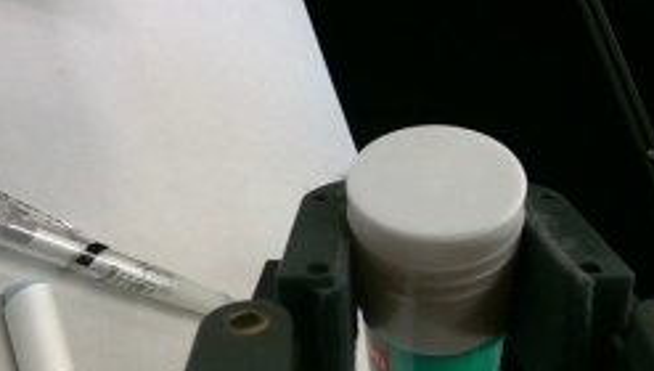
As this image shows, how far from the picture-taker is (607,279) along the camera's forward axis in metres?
0.069

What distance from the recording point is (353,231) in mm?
89

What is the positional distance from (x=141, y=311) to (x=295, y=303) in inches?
6.14

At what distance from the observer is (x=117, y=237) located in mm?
221

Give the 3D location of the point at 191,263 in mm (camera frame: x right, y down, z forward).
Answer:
(-58, 34, 256)

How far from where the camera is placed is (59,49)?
0.231 meters

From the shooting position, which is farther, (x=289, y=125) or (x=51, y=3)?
(x=289, y=125)

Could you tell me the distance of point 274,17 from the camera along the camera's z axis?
1.585 ft

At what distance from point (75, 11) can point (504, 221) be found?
22.7 centimetres

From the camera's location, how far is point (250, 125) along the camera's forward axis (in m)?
0.364

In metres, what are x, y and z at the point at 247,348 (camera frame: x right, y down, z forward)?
(-0.009, 0.018, 0.066)

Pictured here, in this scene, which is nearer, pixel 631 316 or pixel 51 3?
pixel 631 316

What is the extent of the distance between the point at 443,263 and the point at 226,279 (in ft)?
0.678

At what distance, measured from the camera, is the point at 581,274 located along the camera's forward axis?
71 millimetres

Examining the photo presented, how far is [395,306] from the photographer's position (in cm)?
8.9

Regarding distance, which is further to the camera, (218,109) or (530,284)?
(218,109)

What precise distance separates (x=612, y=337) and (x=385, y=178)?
39mm

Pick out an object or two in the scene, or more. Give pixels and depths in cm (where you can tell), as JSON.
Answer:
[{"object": "clear pen", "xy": [46, 237]}, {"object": "white cap", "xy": [435, 189], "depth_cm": 8.6}, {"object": "small white tube", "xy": [46, 345], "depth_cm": 16.3}]
